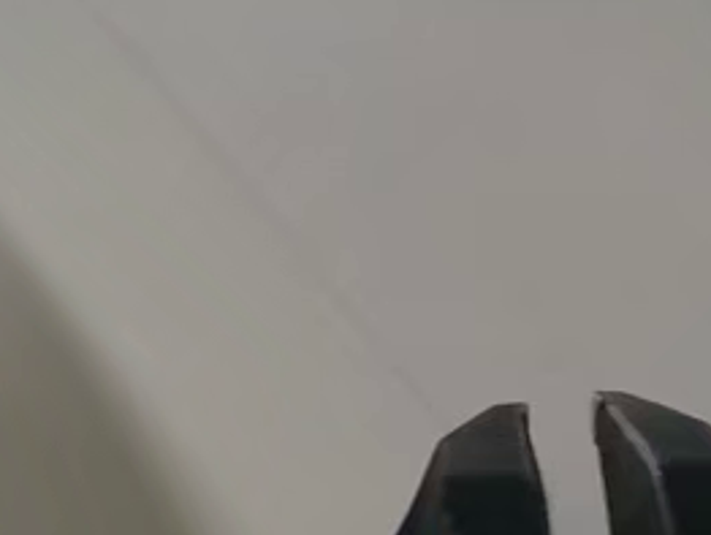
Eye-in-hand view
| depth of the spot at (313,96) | 26.3 cm |
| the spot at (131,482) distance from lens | 20.0 cm |
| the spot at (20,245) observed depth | 23.4 cm |
